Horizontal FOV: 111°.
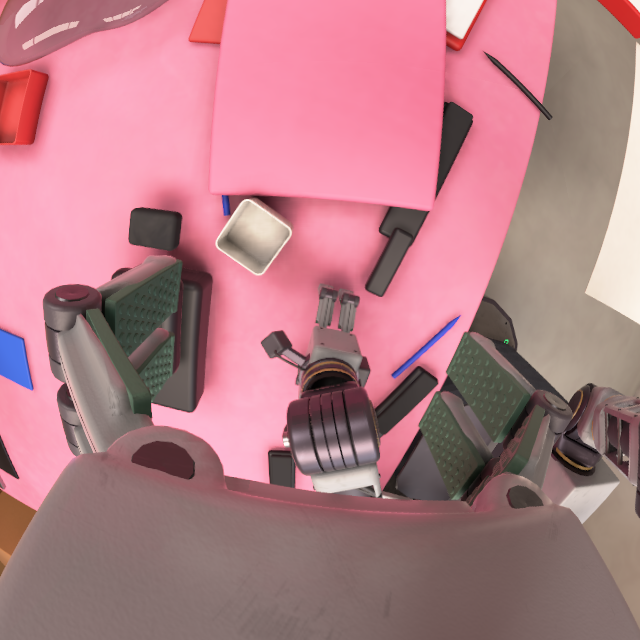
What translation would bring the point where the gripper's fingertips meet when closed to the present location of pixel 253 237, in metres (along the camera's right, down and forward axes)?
(-0.091, -0.129, 0.317)

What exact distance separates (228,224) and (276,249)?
8.4 cm

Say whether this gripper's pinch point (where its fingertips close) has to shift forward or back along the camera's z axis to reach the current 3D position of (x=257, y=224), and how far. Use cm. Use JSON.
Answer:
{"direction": "forward", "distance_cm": 31.0}

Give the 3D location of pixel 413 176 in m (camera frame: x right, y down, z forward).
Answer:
(0.119, -0.182, 0.380)

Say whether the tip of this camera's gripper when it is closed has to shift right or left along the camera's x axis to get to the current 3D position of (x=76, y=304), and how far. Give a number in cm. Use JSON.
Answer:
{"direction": "left", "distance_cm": 5.4}

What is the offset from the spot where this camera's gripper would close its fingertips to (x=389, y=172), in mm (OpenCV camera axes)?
(89, -199, 251)

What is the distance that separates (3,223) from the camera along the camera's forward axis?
40.3 cm

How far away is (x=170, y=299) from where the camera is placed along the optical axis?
0.352 feet

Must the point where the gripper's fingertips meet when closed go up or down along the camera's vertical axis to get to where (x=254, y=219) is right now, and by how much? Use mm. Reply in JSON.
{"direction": "up", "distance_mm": 152}

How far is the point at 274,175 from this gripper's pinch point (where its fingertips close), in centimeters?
32.7

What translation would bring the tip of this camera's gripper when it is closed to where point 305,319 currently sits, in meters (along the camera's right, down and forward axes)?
(-0.020, -0.014, 0.369)

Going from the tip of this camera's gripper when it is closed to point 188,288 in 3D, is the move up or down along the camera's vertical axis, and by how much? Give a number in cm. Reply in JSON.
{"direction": "up", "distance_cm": 5.4}

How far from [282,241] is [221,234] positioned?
9.1 cm

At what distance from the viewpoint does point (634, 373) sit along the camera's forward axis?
5.028 feet

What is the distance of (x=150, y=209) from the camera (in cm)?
36.7

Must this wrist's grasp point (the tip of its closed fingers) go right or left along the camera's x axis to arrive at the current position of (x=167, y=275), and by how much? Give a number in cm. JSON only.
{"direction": "left", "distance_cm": 4.8}

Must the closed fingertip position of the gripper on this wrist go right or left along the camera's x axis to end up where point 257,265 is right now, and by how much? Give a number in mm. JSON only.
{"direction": "left", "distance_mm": 84}

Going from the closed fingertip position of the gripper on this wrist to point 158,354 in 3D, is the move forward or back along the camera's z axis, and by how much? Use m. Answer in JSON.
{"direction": "back", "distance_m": 0.020}

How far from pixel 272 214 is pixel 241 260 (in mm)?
73

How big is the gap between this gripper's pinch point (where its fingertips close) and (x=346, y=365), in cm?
22.8
